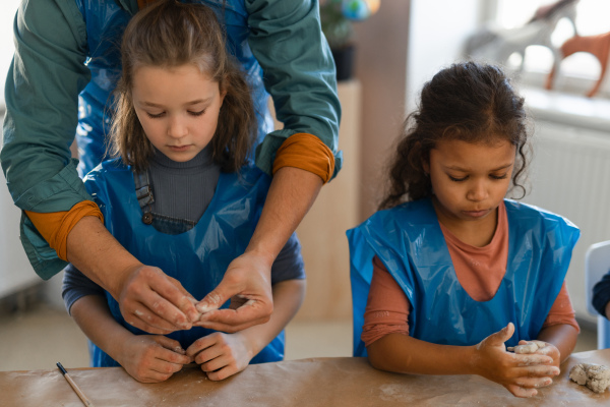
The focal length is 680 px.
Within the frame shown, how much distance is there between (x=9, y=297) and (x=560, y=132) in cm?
238

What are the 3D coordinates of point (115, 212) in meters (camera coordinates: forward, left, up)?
(1.30, 0.36, -0.02)

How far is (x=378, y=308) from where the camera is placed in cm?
126

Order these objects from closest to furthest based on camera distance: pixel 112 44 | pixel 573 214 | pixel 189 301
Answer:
pixel 189 301 < pixel 112 44 < pixel 573 214

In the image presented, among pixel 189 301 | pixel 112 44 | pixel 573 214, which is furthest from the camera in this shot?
pixel 573 214

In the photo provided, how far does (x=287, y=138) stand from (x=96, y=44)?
0.39m

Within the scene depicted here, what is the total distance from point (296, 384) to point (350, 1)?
1735mm

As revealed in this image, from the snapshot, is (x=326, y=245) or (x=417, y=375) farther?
(x=326, y=245)

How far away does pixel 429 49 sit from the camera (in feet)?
9.14

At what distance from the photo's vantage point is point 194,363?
47.0 inches

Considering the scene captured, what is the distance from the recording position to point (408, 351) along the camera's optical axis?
1181 mm

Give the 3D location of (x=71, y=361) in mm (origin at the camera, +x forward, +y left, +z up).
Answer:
(2555, 878, -595)

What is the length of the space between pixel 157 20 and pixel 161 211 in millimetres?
355

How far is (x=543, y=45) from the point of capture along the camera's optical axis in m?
2.70

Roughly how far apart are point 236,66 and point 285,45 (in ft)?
0.33

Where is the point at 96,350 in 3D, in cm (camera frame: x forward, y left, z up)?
(142, 44, -31)

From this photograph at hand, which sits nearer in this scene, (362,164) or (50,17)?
(50,17)

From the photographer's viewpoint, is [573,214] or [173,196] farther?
[573,214]

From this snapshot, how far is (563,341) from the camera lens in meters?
1.25

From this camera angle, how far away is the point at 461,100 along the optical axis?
4.09 ft

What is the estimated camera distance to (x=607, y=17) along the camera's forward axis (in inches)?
107

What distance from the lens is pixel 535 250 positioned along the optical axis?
1343 millimetres

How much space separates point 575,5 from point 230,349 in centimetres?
217
